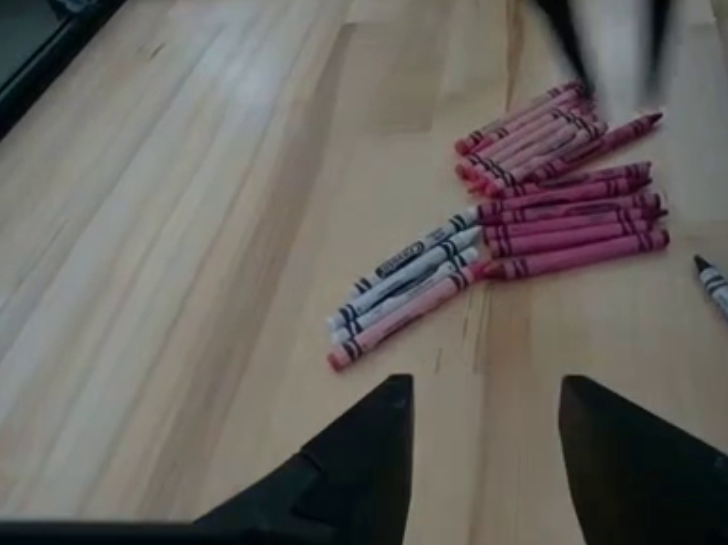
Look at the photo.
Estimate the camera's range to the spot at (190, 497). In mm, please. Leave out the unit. 253
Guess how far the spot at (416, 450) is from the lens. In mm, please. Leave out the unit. 241
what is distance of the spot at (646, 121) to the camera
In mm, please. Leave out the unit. 334
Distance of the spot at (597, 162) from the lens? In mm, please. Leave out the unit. 328
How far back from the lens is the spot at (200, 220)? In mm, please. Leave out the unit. 376
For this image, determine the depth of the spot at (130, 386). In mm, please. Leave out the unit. 301
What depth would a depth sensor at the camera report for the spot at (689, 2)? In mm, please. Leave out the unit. 412
